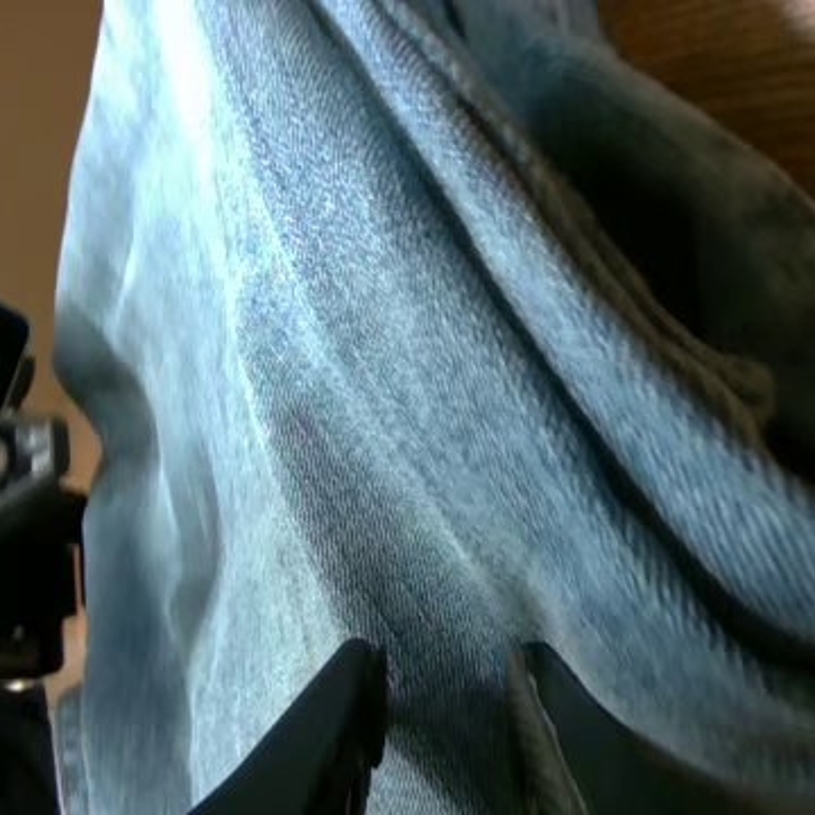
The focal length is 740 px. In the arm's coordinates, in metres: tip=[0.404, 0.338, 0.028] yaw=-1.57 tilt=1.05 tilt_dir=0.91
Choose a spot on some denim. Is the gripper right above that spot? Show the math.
Denim: at (515, 392)
Spot straight below the gripper: (505, 664)
Offset right in the image ~ 0.008 m
Offset up in the image ~ 0.037 m
Image right, in the arm's axes = (cos(yaw), sin(yaw)) = (cos(-1.57), sin(-1.57)) = (0.001, -1.000)
Image up, in the arm's axes = (-sin(yaw), cos(yaw)) = (1.000, 0.001)
Move = offset right * image right + offset up * image up = 0.008 * (0.001, -1.000) + 0.037 * (1.000, 0.001) = (0.037, -0.008) m
Goal = tip + move = (0.404, 0.338) + (0.037, -0.008) = (0.441, 0.330) m
Length of the move = sqrt(0.037**2 + (-0.008)**2) = 0.038 m
Lined up (within 0.02 m)? 0.038 >= 0.02, so no
